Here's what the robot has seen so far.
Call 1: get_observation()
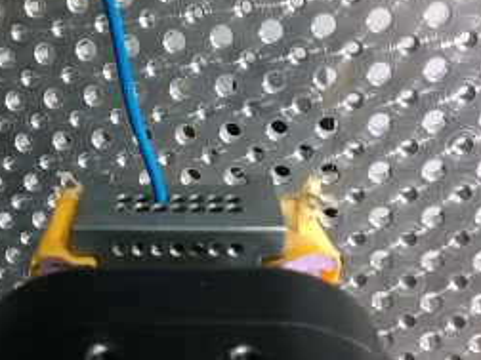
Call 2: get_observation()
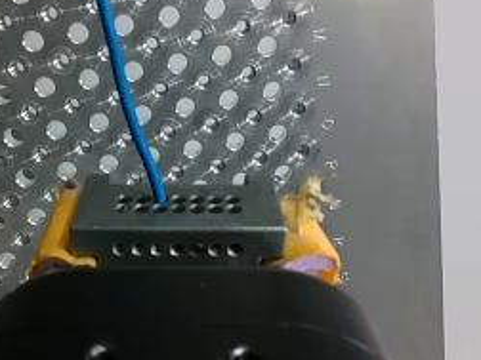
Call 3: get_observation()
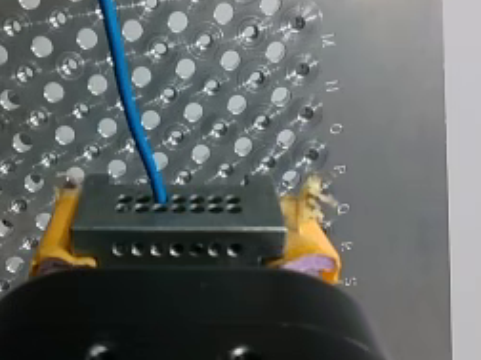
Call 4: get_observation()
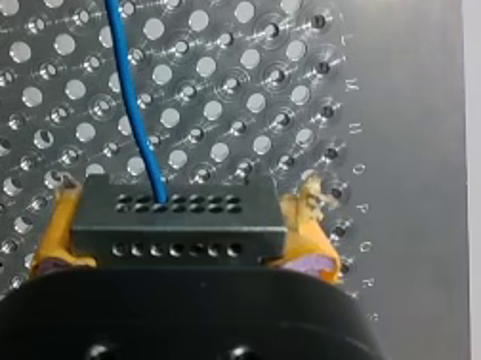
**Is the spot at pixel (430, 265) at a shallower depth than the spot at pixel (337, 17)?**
no

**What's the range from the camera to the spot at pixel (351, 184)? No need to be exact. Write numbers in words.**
two hundred eighty millimetres

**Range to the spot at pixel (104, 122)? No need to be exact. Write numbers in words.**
two hundred fifty-nine millimetres

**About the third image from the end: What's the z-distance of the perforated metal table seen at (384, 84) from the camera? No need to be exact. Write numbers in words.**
two hundred sixty-seven millimetres

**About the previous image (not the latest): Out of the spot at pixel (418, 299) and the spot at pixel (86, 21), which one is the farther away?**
the spot at pixel (418, 299)

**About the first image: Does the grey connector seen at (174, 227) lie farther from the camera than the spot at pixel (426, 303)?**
no

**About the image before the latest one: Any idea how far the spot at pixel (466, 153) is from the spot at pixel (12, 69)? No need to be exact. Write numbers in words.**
two hundred fourteen millimetres

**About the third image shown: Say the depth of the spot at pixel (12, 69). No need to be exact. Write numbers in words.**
two hundred forty-four millimetres

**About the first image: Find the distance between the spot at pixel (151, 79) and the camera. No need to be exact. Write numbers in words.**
two hundred forty-three millimetres

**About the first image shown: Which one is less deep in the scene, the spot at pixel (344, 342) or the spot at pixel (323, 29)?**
the spot at pixel (344, 342)

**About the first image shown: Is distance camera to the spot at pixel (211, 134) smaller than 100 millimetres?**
no

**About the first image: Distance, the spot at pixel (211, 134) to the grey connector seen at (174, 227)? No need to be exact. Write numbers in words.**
one hundred forty millimetres

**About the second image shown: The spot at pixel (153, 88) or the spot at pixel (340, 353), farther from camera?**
the spot at pixel (153, 88)

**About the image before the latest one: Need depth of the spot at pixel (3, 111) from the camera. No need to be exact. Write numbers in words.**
two hundred forty-nine millimetres

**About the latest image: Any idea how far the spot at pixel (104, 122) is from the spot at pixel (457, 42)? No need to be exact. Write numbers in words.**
one hundred sixty-one millimetres

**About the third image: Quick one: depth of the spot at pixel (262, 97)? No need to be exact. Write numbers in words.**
two hundred sixty-one millimetres

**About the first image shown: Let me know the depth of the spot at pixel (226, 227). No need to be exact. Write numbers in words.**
one hundred twelve millimetres

